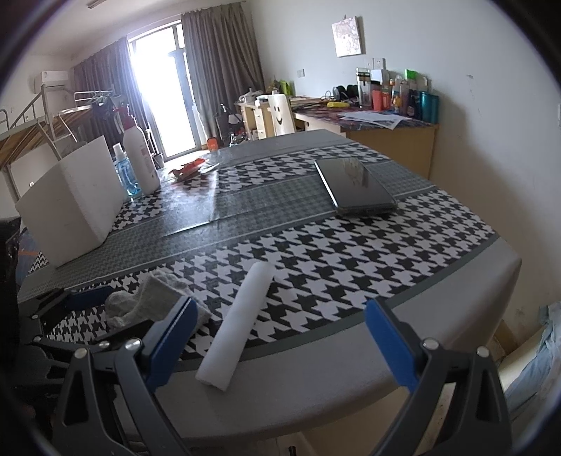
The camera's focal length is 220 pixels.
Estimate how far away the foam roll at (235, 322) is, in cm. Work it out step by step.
Real span ~ 2.0 cm
Edges: (223, 317), (251, 330)
Span in pixels = sqrt((251 - 223)**2 + (330 - 317)**2) = 31 px
Depth = focal length * real span / span in pixels = 220 * 2.0 / 31 = 14.2 cm
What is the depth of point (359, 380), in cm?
10.1
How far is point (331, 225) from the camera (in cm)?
21.2
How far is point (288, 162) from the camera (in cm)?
35.8
